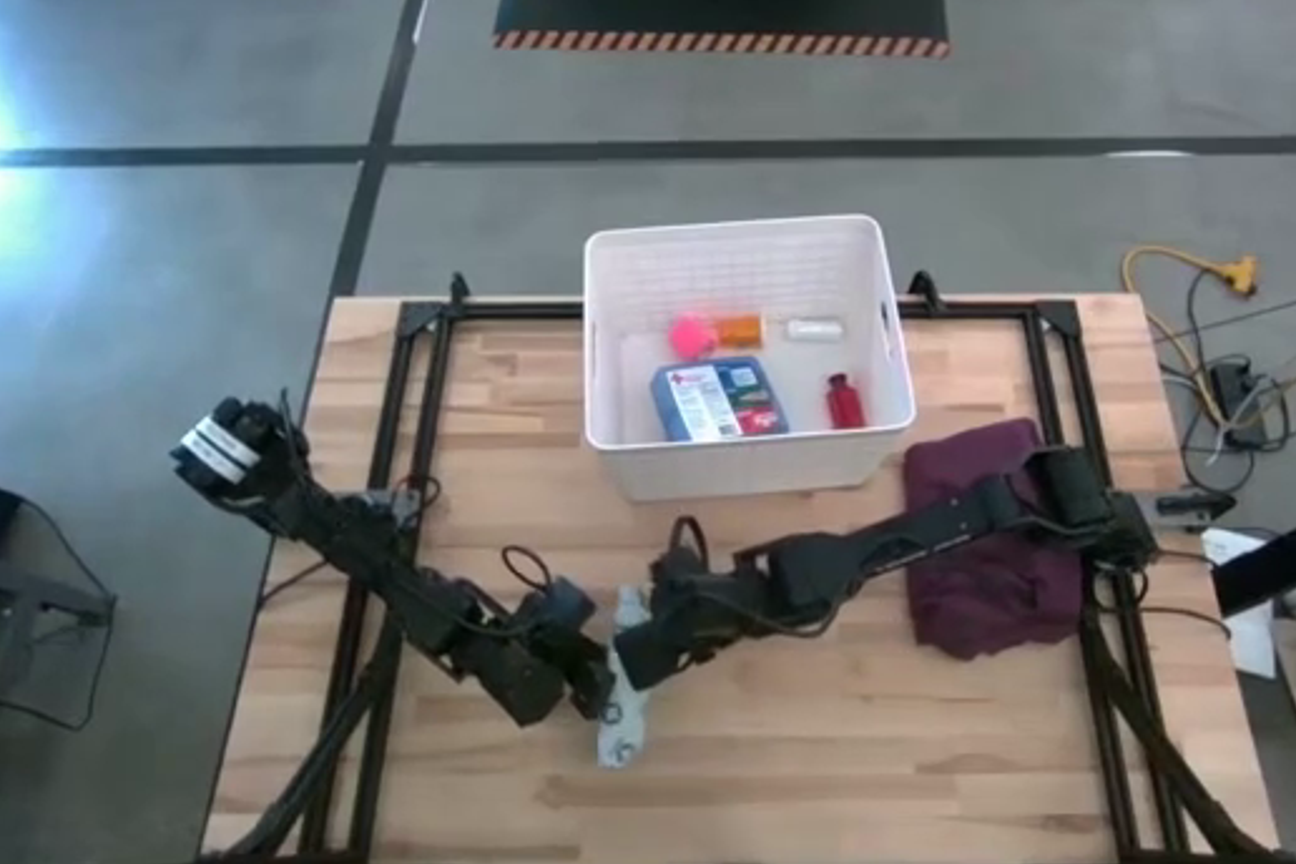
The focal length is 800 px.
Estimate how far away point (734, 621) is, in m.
0.733
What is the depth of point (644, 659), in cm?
77.5
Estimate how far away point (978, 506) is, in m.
0.679
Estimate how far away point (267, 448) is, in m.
0.692
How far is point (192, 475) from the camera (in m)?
0.665
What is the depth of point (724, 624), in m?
0.726
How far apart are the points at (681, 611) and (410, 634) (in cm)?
26.3
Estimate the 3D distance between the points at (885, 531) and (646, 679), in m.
0.272
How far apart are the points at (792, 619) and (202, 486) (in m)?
0.513
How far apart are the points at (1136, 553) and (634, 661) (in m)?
0.574
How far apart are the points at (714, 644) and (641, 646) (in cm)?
7.5
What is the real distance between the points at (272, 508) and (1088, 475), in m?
0.697
